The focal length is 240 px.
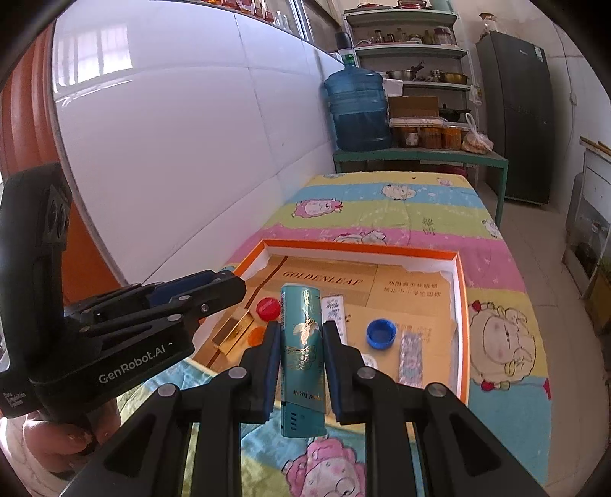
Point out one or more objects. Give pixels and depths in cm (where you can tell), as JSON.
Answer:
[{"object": "white rectangular packet", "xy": [335, 312], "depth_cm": 25.2}, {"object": "clear plastic ridged block", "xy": [411, 358]}]

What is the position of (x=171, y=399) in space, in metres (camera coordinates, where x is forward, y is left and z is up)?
(0.061, 0.044, -0.045)

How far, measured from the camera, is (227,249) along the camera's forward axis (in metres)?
0.437

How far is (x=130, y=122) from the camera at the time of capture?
21.2 cm

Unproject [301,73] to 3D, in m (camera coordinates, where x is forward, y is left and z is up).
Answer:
(0.634, 0.007, 0.697)

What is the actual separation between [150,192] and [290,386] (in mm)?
320

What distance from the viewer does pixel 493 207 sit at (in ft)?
4.347

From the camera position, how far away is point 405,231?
0.378 m

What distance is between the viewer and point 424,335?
215 mm

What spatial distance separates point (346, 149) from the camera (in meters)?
0.975

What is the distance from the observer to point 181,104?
28.2cm

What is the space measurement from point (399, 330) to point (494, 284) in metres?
0.163

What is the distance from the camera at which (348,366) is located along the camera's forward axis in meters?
0.085

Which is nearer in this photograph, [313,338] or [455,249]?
[313,338]

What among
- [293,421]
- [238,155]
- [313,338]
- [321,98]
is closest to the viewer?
[293,421]

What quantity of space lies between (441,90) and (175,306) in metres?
2.408

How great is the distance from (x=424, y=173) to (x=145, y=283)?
2.439ft

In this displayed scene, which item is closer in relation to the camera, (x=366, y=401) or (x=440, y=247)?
(x=366, y=401)
